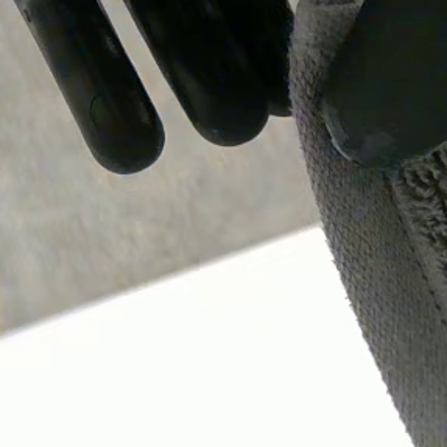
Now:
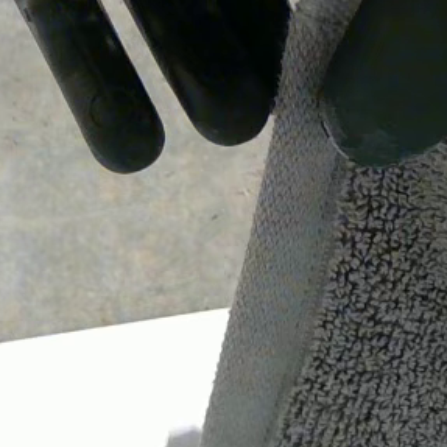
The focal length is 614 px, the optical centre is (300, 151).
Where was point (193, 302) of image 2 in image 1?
[195, 257]
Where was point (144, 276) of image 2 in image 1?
[149, 244]
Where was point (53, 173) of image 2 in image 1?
[49, 170]
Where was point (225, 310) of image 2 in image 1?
[224, 259]
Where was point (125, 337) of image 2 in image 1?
[144, 298]
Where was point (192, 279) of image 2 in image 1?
[191, 238]
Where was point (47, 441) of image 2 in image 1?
[106, 397]
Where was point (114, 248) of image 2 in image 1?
[117, 224]
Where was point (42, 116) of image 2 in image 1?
[27, 121]
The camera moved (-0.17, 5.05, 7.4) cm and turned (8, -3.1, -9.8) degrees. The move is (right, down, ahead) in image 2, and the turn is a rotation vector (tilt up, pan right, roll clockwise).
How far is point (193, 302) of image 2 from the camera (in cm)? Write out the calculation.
Match in image 1: (195, 257)
Lens distortion: small
With the camera's turn undone = (195, 257) rotated by (-8, 3.1, 9.8) degrees = (202, 329)
Parallax in y = 329 - 302 = 27 px
Pixels from centre = 329 - 151 = 178 px
Depth = (focal length * move down - pixels from centre * move ahead) / parallax = (614 * 5.05 - 178 * 7.4) / 27 = (3100.7 - 1317.2) / 27 = 1783.5 / 27 = 66.1 cm
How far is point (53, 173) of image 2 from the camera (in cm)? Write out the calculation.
Match in image 1: (49, 170)
Lens distortion: small
With the camera's turn undone = (49, 170) rotated by (-8, 3.1, 9.8) degrees = (78, 215)
Parallax in y = 215 - 173 = 42 px
Pixels from centre = 215 - 151 = 64 px
Depth = (focal length * move down - pixels from centre * move ahead) / parallax = (614 * 5.05 - 64 * 7.4) / 42 = (3100.7 - 473.6) / 42 = 2627.1 / 42 = 62.5 cm
